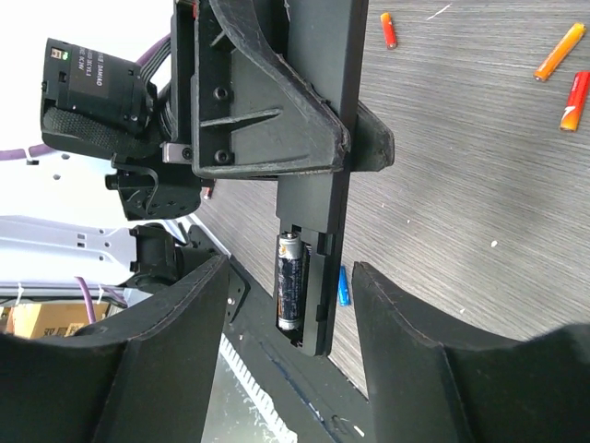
Please report the distance between the lens and the spot at (307, 314). Use millimetres. Return JSON.
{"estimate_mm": 151}

Looking at this photo, what's the depth of the spot at (258, 301)? Use millimetres. Return JSON.
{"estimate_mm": 490}

Please verify whether the lens is less than 51 mm from the spot at (355, 30). Return JSON.
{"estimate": false}

What depth does the camera see the spot at (496, 124) at? Use millimetres. Return JSON.
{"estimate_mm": 305}

